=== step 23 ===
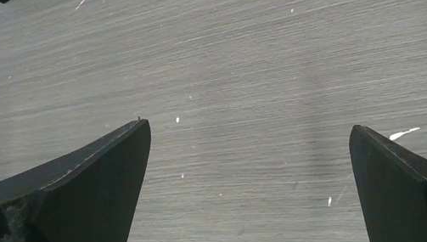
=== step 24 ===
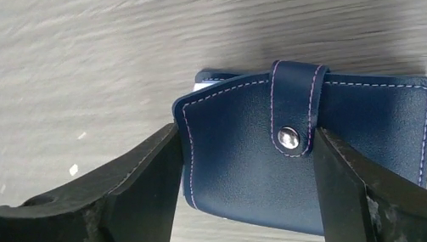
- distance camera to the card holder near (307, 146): 14.3 cm
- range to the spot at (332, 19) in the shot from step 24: 14.3 cm
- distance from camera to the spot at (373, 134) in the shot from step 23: 12.5 cm
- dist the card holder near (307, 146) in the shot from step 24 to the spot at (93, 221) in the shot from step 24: 9.4 cm
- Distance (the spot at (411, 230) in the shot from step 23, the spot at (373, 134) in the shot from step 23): 4.2 cm
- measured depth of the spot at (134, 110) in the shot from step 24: 20.8 cm
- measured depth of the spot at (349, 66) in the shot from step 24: 14.8 cm
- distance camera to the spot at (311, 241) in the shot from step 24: 19.0 cm
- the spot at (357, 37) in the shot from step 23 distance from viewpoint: 33.6 cm
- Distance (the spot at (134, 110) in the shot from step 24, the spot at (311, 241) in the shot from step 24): 11.8 cm
